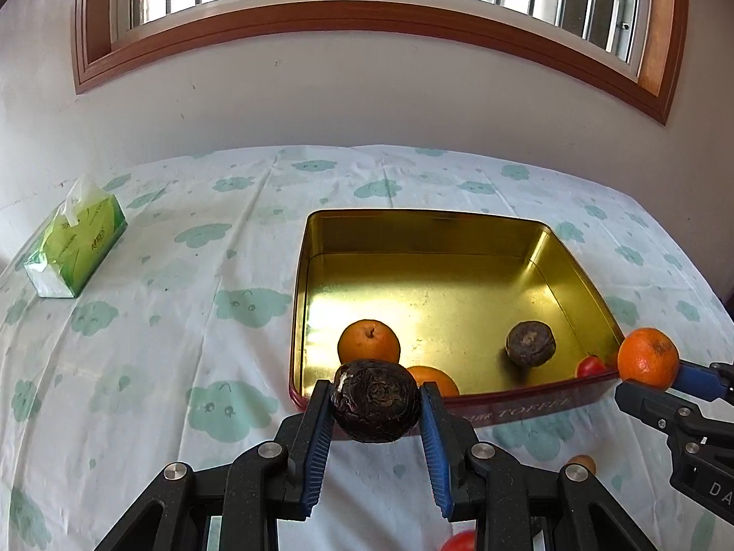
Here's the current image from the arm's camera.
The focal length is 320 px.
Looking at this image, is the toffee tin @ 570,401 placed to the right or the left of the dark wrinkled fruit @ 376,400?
Right

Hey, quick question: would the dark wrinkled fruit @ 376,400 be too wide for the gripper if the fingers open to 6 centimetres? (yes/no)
No

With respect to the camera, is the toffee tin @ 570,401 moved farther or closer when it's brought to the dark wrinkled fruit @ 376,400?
Closer

